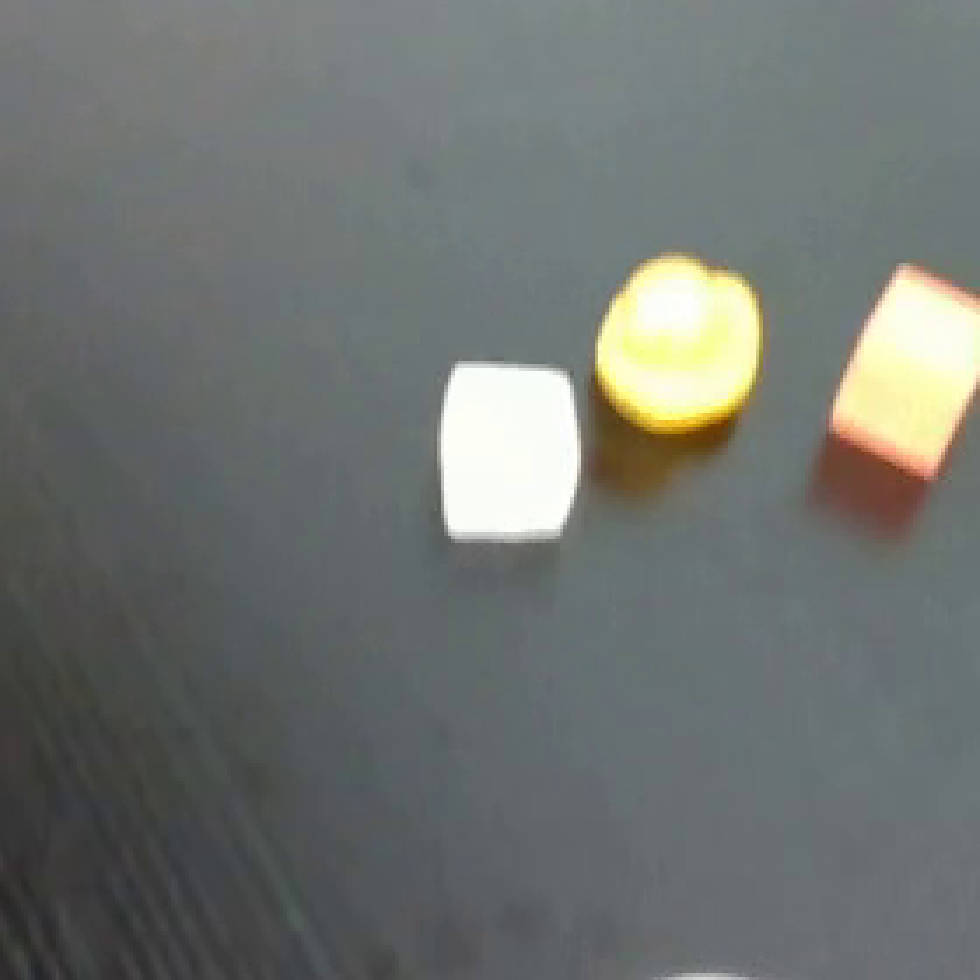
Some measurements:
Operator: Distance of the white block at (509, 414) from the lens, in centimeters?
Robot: about 57.5 cm
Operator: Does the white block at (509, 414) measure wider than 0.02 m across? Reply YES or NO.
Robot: YES
